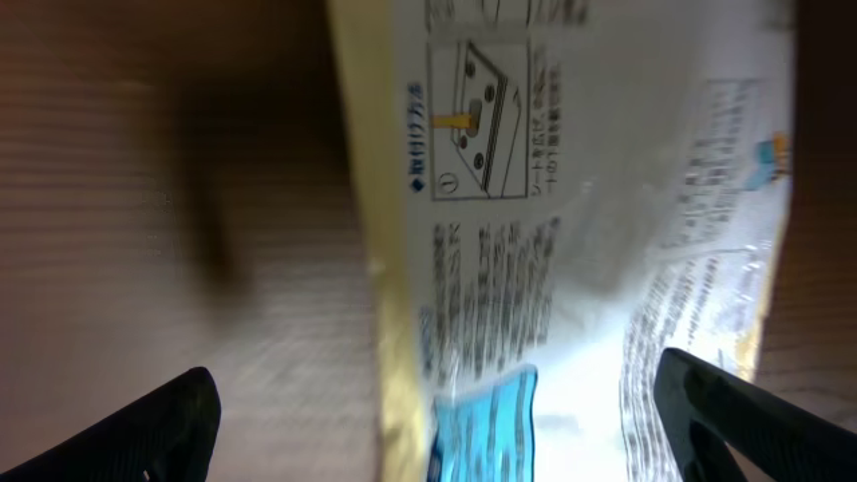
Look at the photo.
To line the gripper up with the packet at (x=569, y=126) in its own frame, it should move 4.2 centimeters to the right and 4.8 centimeters up.
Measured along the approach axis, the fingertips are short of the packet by 5.8 centimeters.
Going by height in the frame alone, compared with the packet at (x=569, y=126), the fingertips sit lower.
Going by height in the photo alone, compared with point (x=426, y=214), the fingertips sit lower.
